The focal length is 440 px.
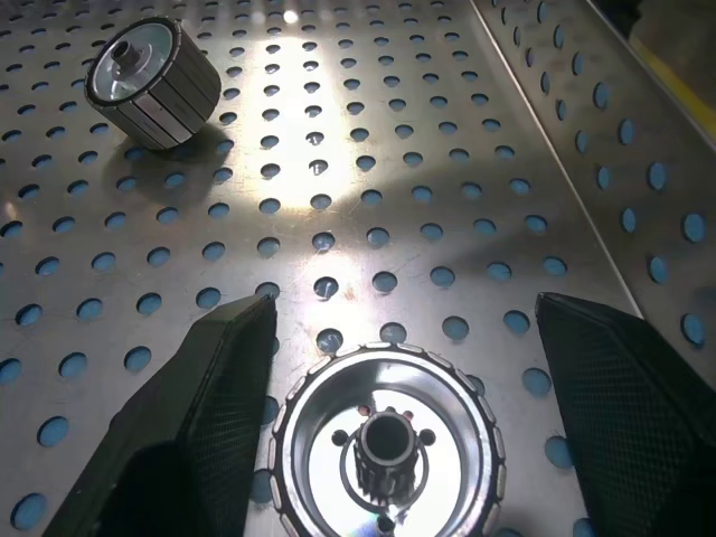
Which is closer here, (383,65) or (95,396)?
(95,396)

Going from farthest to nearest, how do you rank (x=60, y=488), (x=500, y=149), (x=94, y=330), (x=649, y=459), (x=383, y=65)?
(x=383, y=65) → (x=500, y=149) → (x=94, y=330) → (x=60, y=488) → (x=649, y=459)

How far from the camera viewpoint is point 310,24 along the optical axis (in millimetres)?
196

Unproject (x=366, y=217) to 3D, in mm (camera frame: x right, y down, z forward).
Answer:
(2, -16, 131)

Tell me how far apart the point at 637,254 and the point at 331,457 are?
0.096 meters

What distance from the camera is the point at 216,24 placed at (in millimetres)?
199

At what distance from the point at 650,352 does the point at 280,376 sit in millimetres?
75

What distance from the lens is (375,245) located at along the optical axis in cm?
12.6

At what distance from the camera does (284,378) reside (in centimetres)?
10.2

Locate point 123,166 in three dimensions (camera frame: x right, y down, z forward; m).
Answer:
(-0.080, -0.036, 0.147)

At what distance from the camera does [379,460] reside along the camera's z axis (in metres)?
0.077

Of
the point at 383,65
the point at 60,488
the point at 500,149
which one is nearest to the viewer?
the point at 60,488

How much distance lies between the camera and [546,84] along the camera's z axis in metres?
0.152

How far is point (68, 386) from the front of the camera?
0.334ft

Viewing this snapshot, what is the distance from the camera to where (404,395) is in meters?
0.087

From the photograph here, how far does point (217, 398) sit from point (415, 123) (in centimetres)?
11.8

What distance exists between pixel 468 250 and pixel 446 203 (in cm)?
1.8

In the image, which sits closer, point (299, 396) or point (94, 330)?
point (299, 396)

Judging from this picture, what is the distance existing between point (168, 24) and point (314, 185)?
6.9cm

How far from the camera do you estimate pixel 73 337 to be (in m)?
0.110

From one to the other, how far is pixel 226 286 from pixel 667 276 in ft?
0.364

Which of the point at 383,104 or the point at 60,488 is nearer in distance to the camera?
the point at 60,488

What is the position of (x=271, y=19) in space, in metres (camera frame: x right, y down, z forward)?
(-0.040, -0.116, 0.199)
